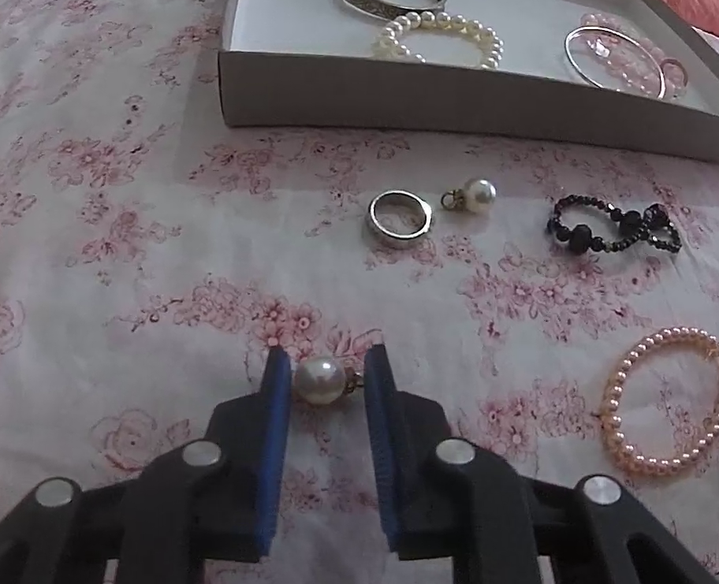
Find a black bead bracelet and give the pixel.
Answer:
(614, 227)

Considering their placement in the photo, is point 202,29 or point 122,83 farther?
point 202,29

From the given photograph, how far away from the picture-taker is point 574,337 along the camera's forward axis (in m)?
0.150

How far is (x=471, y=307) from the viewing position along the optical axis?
151 mm

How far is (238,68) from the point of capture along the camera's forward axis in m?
0.154

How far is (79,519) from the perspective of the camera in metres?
0.062

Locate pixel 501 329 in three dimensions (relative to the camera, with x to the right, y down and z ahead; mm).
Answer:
(45, 12, 148)

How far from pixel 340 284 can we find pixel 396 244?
0.024 m

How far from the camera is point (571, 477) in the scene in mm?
125

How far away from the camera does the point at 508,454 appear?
126mm

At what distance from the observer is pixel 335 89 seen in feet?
0.545

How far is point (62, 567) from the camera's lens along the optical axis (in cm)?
5.2

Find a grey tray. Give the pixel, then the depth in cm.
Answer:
(488, 109), 18.1 cm

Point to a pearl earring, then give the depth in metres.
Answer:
(320,378), 0.123 metres

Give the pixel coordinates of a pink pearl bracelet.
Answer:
(669, 404)

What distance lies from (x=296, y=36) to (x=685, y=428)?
0.243 meters

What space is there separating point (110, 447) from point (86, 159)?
112mm

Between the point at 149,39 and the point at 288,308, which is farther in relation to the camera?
the point at 149,39

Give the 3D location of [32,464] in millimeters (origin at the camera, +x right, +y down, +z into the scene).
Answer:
(-86, 49, 103)

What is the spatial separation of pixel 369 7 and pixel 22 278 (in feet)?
0.723

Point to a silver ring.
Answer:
(399, 217)

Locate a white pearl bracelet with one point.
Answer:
(441, 38)

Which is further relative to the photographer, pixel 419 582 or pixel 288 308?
pixel 288 308
